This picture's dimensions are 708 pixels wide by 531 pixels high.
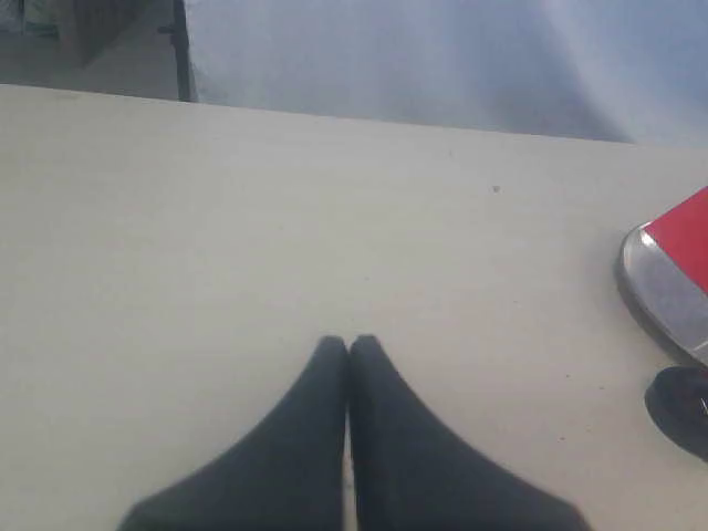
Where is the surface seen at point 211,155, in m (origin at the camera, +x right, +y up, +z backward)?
(-0.143, 0.087, -0.555)

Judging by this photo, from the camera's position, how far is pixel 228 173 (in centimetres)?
53.0

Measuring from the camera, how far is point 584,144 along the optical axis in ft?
2.37

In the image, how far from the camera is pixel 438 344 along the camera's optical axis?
374mm

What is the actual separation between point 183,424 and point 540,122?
94.7cm

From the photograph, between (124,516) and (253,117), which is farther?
(253,117)

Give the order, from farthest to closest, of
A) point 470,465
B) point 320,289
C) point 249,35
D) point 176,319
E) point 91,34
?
point 91,34
point 249,35
point 320,289
point 176,319
point 470,465

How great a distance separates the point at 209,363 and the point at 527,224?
1.093 ft

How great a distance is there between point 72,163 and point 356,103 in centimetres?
60.2

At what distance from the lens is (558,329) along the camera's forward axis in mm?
405

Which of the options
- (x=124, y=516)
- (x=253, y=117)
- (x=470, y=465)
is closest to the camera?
(x=470, y=465)

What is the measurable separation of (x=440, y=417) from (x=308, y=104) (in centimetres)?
78.5

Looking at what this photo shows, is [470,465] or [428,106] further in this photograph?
[428,106]

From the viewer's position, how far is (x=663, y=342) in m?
0.41

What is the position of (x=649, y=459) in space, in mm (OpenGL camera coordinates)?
(173, -127, -320)

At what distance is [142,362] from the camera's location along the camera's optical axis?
32.8cm

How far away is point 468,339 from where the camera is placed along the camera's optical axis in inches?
15.08

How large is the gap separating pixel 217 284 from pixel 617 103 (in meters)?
0.94

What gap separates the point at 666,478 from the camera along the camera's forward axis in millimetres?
311

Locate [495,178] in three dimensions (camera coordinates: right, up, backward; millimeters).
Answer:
(157, 69, -600)

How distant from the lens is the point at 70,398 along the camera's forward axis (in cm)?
30.1

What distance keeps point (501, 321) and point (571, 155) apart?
14.31 inches
